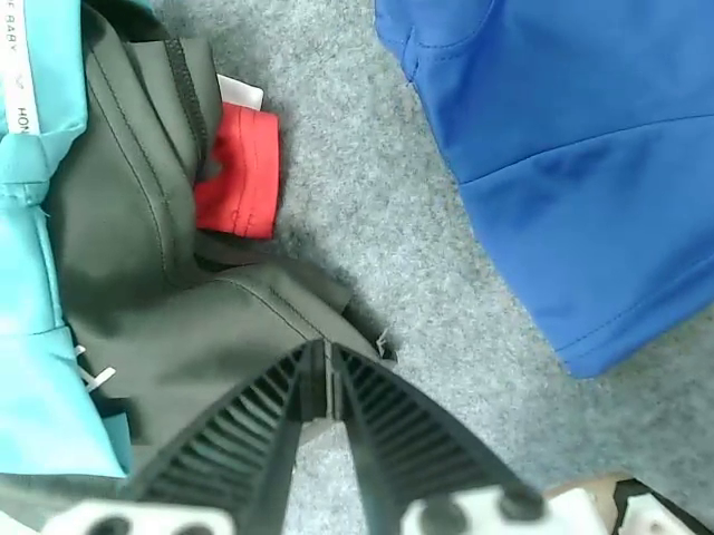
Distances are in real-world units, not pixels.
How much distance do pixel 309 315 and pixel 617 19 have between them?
17.8 centimetres

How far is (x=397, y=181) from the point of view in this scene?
0.238 m

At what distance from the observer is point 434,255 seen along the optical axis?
9.32 inches

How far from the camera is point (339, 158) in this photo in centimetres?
24.3

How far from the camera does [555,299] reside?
220 mm

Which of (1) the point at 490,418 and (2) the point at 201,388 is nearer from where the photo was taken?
(2) the point at 201,388

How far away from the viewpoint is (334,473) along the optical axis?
257 mm

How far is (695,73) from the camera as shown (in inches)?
8.04

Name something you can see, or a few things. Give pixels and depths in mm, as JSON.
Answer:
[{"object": "black garment", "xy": [133, 279], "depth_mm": 195}, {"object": "teal shirt", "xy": [34, 223], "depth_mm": 172}]

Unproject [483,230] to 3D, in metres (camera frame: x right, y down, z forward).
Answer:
(0.058, -0.017, 0.227)

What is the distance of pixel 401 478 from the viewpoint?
8.4 centimetres

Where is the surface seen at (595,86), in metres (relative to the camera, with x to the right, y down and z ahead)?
(0.101, -0.076, 0.212)

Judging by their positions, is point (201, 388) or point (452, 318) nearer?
point (201, 388)

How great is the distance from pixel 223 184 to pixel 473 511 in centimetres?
19.5

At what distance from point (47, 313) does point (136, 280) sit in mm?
33

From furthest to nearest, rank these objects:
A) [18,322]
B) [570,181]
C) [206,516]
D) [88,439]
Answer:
1. [570,181]
2. [88,439]
3. [18,322]
4. [206,516]

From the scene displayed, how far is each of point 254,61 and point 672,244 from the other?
206mm

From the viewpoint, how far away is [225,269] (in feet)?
0.768
